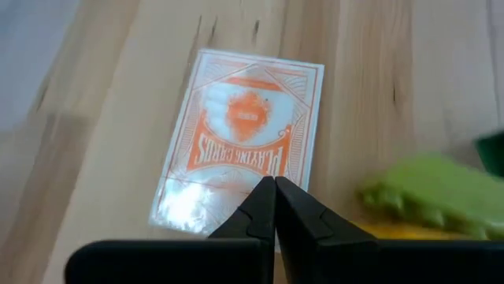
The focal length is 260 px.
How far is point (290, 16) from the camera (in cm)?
15.4
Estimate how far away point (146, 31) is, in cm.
15.7
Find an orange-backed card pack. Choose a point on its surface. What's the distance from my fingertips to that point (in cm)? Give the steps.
Where the fingertips would meet: pixel (277, 189), depth ~ 11.0 cm
Orange-backed card pack: pixel (245, 150), depth ~ 13.4 cm
Ahead = object depth - fingertip depth = 13.4 - 11.0 = 2.4 cm
Right of the fingertips ~ -1.4 cm
Down from the fingertips ~ -1.6 cm
Straight-line distance = sqrt(ahead**2 + right**2 + down**2) = sqrt(2.4**2 + (-1.4)**2 + (-1.6)**2) = 3.2 cm
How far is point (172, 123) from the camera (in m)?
0.14
